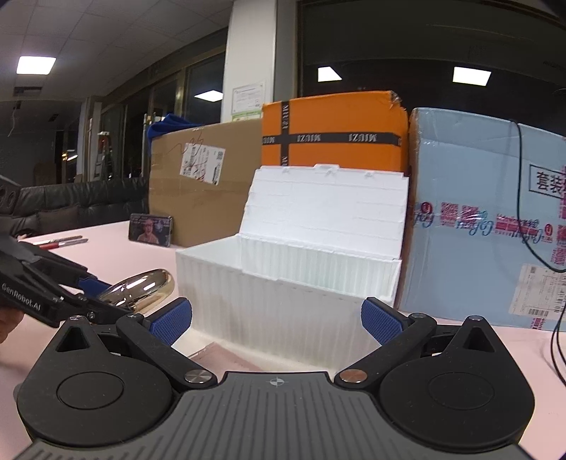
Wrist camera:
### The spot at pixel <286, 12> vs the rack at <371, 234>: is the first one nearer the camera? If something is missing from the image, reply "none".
none

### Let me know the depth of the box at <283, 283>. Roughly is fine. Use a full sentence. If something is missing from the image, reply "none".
The depth of the box at <283, 283> is 21 centimeters.

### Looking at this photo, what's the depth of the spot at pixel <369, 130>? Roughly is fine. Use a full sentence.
Measured from the camera, the spot at pixel <369, 130> is 29 centimeters away.

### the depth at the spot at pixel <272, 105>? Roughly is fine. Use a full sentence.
The spot at pixel <272, 105> has a depth from the camera of 37 centimeters.

